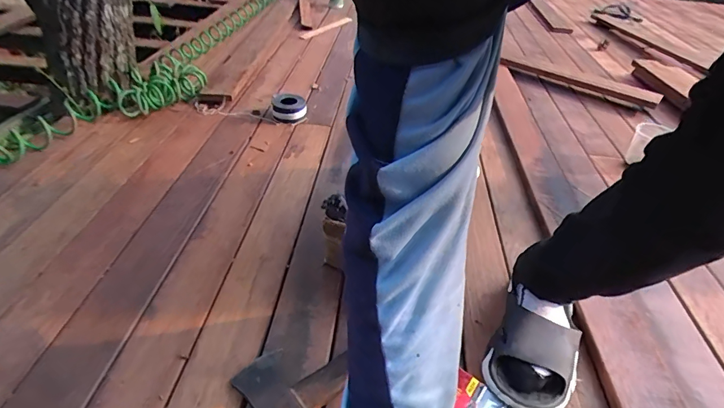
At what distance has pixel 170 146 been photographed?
0.911 metres

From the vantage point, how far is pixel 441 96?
204 millimetres

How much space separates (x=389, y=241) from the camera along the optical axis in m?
0.231

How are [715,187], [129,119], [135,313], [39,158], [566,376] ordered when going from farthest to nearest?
1. [129,119]
2. [39,158]
3. [135,313]
4. [566,376]
5. [715,187]

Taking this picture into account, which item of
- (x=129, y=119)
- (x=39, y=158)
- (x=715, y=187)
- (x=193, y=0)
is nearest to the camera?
(x=715, y=187)

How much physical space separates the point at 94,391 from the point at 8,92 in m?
1.276

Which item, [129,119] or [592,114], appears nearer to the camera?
[129,119]

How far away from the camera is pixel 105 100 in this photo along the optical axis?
103.8 cm

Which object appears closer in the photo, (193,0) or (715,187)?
(715,187)

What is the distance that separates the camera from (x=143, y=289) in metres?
0.611

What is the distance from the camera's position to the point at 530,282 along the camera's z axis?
0.562m

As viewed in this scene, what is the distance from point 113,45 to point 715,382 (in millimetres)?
1277

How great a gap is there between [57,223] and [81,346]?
26.1cm

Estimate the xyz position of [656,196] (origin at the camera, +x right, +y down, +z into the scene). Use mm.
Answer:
(270, -6, 374)

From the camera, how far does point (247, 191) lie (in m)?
0.815

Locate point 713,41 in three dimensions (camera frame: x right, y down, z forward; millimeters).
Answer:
(1725, -797, 2005)

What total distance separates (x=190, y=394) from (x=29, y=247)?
37.7 cm

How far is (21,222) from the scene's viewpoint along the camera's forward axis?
689 millimetres

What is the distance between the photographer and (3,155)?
0.850 meters

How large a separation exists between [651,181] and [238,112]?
3.008 feet

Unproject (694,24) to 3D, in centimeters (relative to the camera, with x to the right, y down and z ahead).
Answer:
(170.6, -91.9, 209.4)

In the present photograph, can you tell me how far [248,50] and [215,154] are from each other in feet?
1.903
